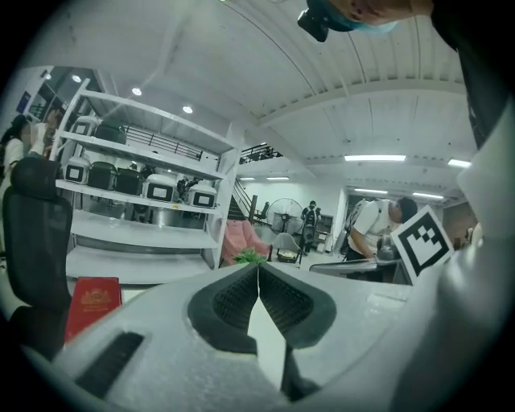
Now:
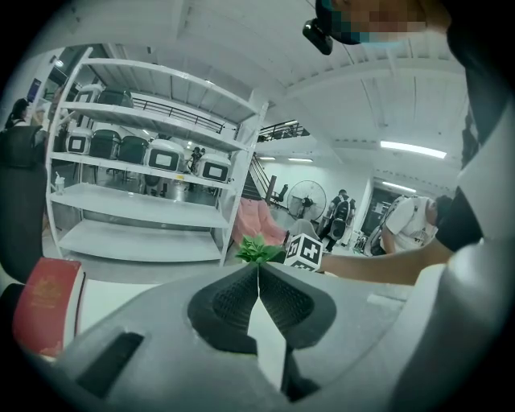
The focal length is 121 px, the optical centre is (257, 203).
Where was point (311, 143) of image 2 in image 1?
[286, 163]
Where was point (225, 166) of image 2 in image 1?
[212, 194]
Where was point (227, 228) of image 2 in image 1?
[217, 248]
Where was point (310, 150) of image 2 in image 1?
[285, 169]
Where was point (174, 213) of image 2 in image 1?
[166, 238]
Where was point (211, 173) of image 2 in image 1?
[200, 201]
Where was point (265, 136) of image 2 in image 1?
[244, 158]
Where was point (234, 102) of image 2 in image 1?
[216, 139]
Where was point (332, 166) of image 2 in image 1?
[307, 181]
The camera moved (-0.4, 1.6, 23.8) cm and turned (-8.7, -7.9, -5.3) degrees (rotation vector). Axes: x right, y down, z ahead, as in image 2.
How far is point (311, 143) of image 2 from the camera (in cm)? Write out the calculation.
In image 1: (286, 163)
Lens distortion: too large to triangulate
Depth ≈ 352.6 cm
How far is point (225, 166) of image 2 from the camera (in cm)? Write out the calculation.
In image 1: (212, 194)
Lens distortion: small
Corrected for the turn = (212, 194) rotated by (8.7, 7.9, 5.3) degrees = (231, 173)
Parallax in y = 173 − 166 = 7 px, too small to triangulate
Depth ≈ 113.7 cm
